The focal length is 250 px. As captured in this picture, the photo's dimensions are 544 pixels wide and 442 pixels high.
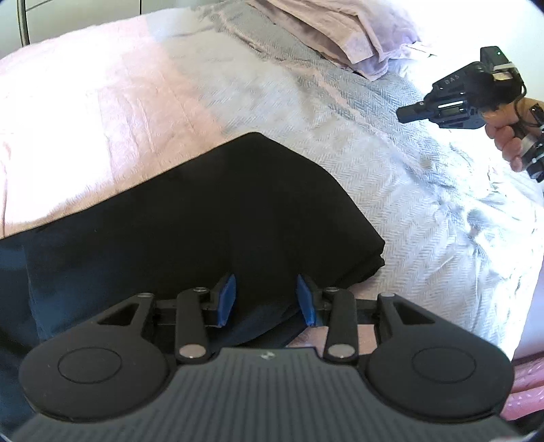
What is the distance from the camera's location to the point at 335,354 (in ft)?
0.20

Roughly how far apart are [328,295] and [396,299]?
0.03 m

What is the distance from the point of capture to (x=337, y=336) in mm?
70

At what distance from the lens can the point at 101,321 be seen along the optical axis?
72mm

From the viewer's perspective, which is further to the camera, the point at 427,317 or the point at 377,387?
the point at 427,317

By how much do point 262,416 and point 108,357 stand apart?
4.4 cm

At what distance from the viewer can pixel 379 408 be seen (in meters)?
0.04

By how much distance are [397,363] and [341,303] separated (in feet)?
0.13

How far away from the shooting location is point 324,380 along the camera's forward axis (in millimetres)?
53

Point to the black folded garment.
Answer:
(190,211)

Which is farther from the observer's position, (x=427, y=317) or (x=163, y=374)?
(x=427, y=317)

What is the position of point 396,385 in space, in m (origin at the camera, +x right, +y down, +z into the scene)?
(0.030, 0.039, 0.047)

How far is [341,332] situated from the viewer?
0.07m

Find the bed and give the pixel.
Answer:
[306, 112]

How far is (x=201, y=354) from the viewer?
0.06 m

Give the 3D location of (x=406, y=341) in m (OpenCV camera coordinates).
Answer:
(0.040, 0.034, 0.062)

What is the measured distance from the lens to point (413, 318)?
0.262ft
